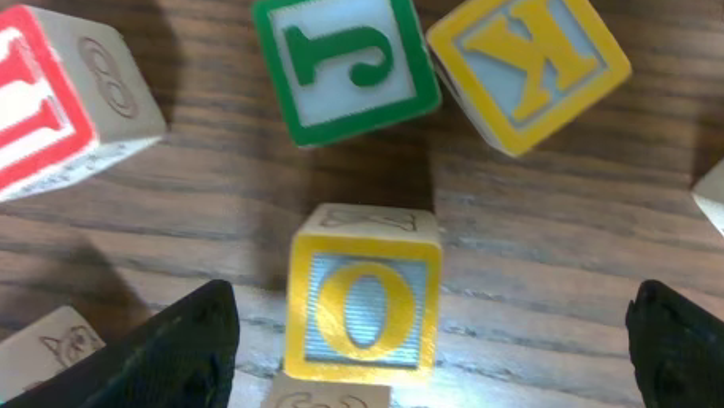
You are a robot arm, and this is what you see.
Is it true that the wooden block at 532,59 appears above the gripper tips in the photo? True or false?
true
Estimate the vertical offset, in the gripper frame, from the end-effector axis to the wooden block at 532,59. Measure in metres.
up 0.040 metres
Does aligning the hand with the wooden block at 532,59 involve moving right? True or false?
true
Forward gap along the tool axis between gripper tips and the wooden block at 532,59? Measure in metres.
about 0.025 metres
